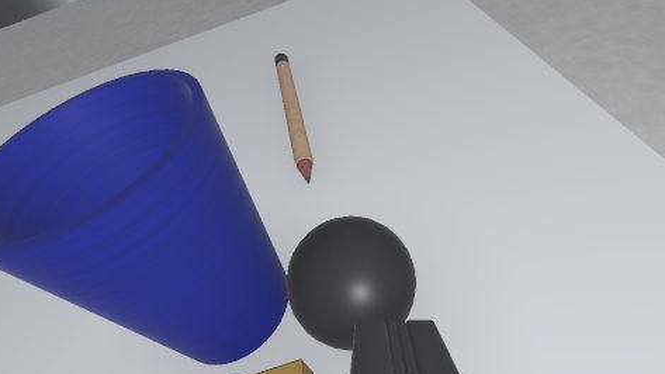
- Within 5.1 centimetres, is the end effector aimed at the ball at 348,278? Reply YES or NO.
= YES.
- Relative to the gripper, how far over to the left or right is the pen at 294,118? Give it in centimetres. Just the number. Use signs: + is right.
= -4.1
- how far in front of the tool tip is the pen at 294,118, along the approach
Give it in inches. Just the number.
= 5.5
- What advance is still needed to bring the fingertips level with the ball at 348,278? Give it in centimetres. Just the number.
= 1.1
